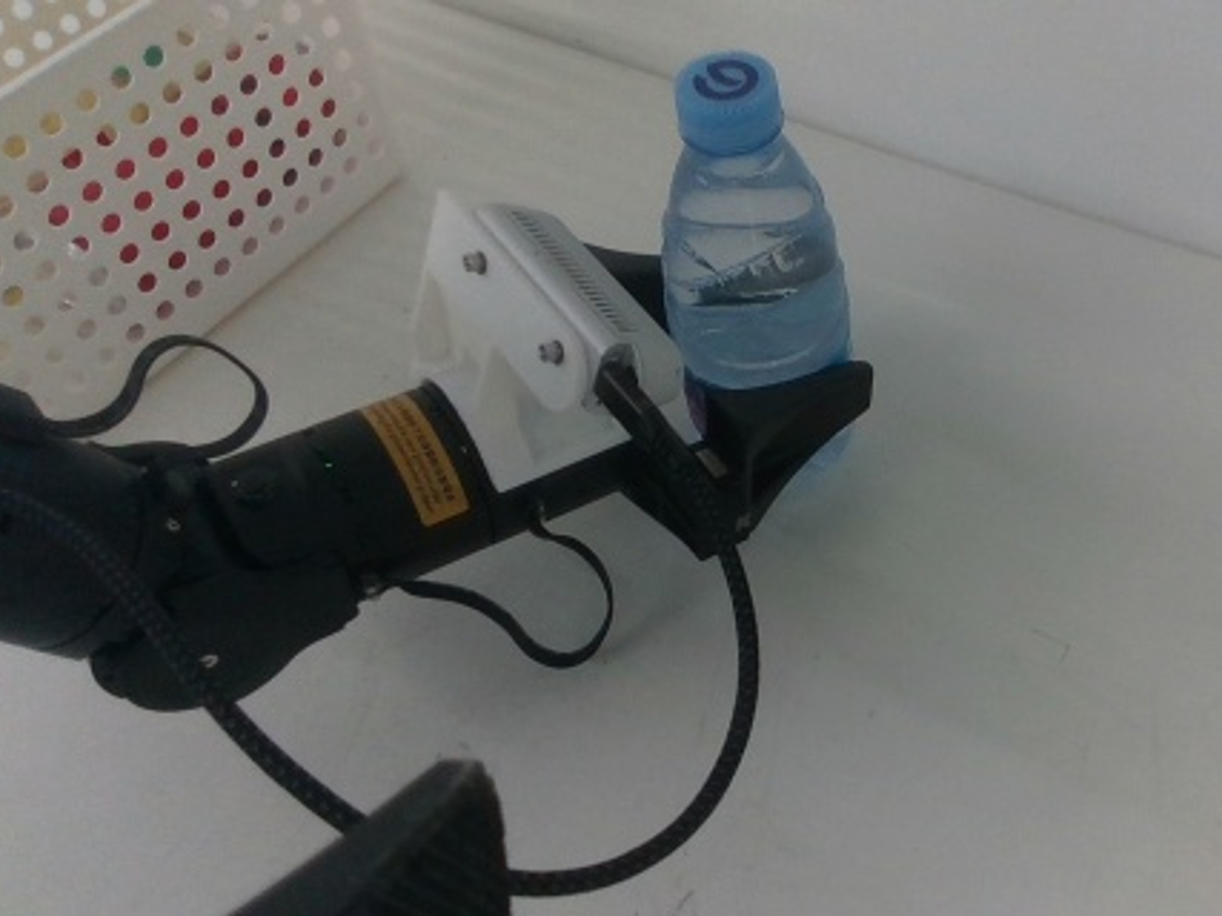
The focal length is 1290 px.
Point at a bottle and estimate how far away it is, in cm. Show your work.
Pixel: (751, 244)
Opposite edges: (663, 252), (831, 216)
Size in pixels = √((831 - 663)² + (252 - 216)²) = 172 px
Actual size ≈ 5.6 cm
Distance from the camera = focal length × actual size / size in pixels = 1290 × 5.6 / 172 = 42.0 cm
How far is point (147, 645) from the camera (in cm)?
34.2
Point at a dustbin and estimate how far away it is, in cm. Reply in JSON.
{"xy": [84, 147], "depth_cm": 47.4}
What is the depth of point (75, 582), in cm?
31.8
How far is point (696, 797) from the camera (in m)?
0.423
